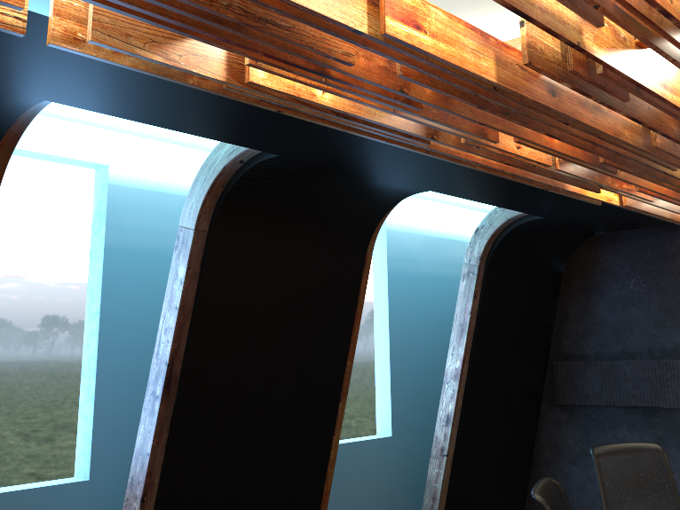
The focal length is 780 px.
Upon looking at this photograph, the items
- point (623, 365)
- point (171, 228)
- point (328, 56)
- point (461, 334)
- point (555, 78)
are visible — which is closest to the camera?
point (328, 56)

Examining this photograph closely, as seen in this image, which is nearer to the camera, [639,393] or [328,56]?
[328,56]

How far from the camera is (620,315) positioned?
321 inches

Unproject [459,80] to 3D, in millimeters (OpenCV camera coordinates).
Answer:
(489, -714, 3118)

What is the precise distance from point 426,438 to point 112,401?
380 centimetres

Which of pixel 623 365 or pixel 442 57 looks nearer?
pixel 442 57

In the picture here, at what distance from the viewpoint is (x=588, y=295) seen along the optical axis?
330 inches

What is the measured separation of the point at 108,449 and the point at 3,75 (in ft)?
10.8

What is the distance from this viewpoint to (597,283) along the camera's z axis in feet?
27.3

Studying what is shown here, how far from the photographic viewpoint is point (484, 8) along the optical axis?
12.6 feet

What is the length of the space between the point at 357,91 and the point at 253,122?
3.22 ft

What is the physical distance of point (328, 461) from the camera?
247 inches

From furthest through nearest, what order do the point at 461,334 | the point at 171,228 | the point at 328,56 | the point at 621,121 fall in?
1. the point at 461,334
2. the point at 171,228
3. the point at 621,121
4. the point at 328,56

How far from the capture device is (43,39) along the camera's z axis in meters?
2.88

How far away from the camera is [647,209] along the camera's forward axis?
6130 mm

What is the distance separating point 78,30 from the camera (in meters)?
2.70

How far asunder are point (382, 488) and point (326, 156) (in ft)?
14.1

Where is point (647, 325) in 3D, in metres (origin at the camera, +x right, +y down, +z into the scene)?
(3.11, 0.71, 7.95)

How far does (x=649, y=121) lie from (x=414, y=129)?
3.74ft

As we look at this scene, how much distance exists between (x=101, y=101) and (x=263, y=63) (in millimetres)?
1162

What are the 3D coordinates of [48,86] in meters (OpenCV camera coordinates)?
(-1.29, -0.74, 3.40)

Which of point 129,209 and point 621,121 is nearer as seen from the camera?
point 621,121

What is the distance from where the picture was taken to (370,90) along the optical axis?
3.12m
